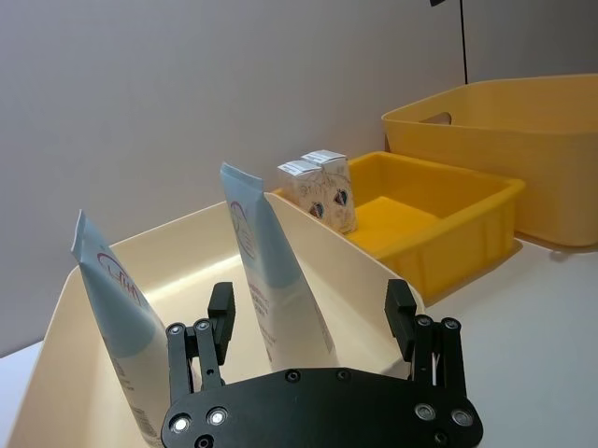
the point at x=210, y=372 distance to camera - 14 cm.
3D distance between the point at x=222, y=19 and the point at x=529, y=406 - 46 cm.
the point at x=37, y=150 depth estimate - 39 cm.
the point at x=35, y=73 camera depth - 36 cm.
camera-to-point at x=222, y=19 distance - 42 cm.
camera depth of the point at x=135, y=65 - 40 cm.
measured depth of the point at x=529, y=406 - 23 cm.
